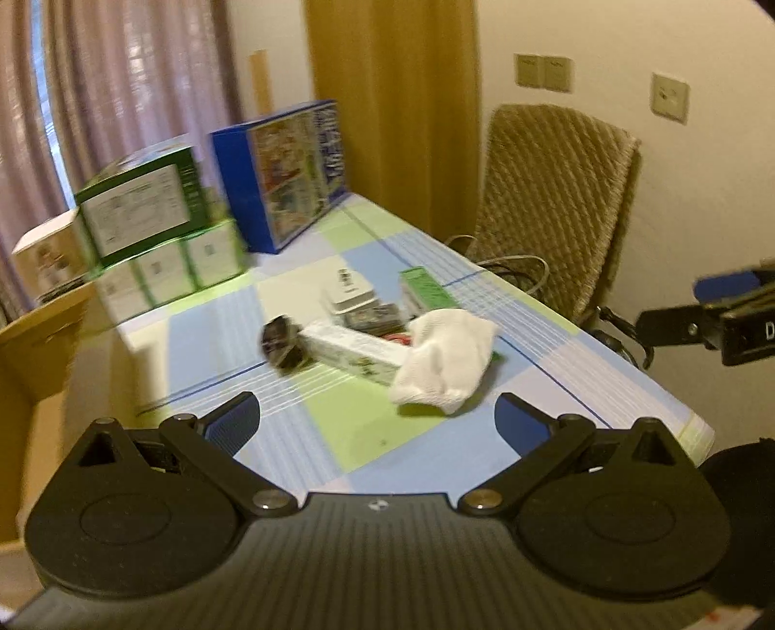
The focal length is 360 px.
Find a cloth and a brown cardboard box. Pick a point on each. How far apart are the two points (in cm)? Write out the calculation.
Cloth: at (442, 372), depth ≈ 30.8 cm
Brown cardboard box: at (76, 370), depth ≈ 22.2 cm
Difference in the image plane ≈ 30.9 cm
Depth difference = 30.8 − 22.2 = 8.6 cm
Total distance = √(difference in the image plane² + depth difference²) = √(30.9² + 8.6²) = 32.1 cm
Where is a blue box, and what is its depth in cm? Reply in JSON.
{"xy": [281, 165], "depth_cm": 56.4}
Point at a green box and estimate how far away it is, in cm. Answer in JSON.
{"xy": [146, 200], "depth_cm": 43.0}
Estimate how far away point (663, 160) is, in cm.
54.4
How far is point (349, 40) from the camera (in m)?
0.653
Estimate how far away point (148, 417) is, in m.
0.340
